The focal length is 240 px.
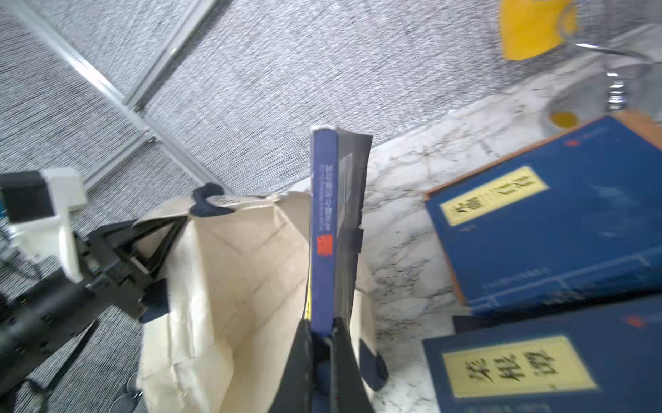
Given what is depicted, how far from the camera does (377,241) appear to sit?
455mm

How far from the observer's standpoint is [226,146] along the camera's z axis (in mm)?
761

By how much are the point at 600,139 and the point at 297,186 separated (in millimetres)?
664

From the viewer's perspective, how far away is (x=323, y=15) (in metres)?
0.482

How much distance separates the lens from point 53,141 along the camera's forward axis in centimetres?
56.1

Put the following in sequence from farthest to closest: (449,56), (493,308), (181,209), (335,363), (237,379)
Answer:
(449,56) → (237,379) → (181,209) → (493,308) → (335,363)

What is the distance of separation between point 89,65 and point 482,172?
0.989 m

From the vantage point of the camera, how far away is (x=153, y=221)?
0.270 m

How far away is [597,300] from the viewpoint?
209 millimetres

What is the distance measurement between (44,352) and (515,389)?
0.414m

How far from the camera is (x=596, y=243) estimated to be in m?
0.208

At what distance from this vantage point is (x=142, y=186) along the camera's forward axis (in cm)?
70.1

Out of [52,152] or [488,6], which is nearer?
[488,6]

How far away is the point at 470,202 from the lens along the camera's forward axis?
28.5 cm

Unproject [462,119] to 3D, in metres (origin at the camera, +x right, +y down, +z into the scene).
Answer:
(0.286, -0.179, 0.530)

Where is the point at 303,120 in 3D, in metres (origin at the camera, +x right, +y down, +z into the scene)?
(-0.076, -0.219, 0.648)

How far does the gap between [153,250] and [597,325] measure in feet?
1.376

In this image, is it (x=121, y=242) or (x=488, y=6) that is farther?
(x=488, y=6)

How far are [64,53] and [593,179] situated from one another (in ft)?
3.553

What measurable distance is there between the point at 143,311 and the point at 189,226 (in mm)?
96

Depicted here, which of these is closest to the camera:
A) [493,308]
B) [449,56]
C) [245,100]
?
[493,308]

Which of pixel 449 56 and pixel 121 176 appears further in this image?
pixel 121 176

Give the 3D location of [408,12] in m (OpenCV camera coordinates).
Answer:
(0.146, -0.342, 0.450)
